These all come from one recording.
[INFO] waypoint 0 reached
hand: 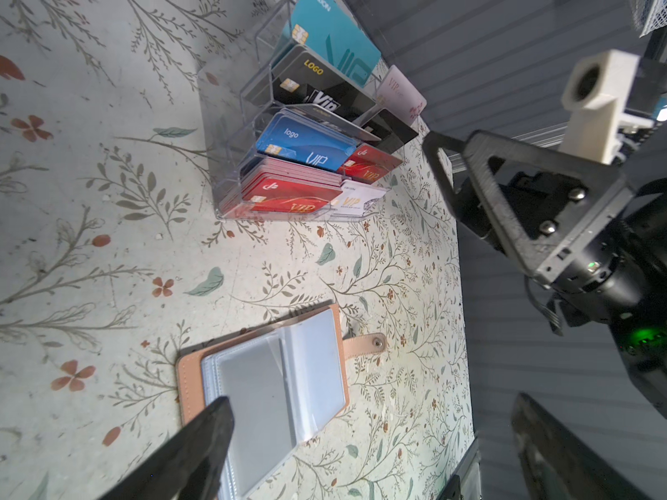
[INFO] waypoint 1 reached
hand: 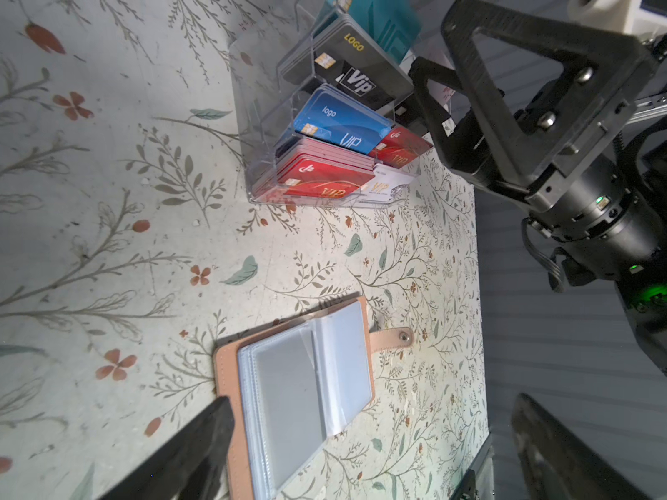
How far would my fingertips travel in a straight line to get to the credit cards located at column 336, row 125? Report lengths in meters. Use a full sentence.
The credit cards located at column 336, row 125 sits 0.166 meters from the gripper's fingertips.
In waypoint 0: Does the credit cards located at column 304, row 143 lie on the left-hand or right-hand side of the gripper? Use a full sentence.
Relative to the end effector, the credit cards located at column 304, row 143 falls on the left.
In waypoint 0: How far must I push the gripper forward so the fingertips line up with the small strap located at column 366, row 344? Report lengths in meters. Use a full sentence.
Depth-wise, along the approach, the small strap located at column 366, row 344 lies in front of the fingers by 0.180 meters.
